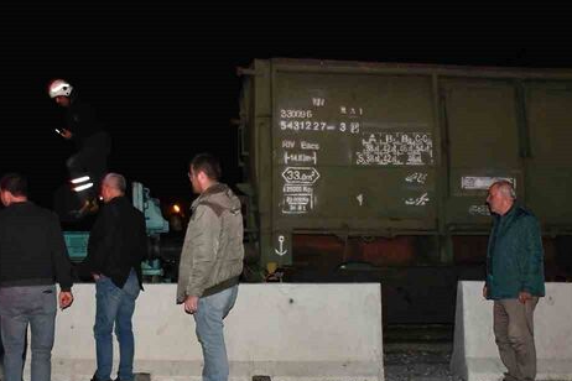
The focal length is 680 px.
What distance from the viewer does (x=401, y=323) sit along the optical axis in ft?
28.2

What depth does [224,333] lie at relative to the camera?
5889 millimetres

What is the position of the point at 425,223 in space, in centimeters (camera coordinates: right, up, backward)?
(176, -42, -886)

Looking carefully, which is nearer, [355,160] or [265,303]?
[265,303]

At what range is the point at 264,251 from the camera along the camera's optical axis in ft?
27.5

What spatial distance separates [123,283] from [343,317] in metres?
1.94

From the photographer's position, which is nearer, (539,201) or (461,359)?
(461,359)

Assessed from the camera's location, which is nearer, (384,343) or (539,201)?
(384,343)

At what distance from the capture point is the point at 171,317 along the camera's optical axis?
5.88m

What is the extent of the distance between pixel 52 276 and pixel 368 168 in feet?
15.9

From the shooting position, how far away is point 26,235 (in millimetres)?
4844

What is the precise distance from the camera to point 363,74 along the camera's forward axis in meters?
8.93

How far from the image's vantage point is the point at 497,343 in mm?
6012

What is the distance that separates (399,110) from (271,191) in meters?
1.96

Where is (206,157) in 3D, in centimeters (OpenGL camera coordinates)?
(-63, 26, -535)

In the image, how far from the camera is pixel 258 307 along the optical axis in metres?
5.93

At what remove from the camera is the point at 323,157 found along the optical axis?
8.71 meters

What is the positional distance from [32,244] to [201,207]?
1.26 metres

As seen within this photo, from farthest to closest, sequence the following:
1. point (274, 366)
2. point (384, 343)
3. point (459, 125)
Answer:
point (459, 125)
point (384, 343)
point (274, 366)

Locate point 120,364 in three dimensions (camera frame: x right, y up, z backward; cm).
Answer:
(-136, -143, -550)

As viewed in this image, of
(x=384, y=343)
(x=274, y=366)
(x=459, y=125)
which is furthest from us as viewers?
(x=459, y=125)

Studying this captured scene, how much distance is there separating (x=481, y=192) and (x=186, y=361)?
4.83 meters

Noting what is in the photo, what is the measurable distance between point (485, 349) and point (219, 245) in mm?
2698
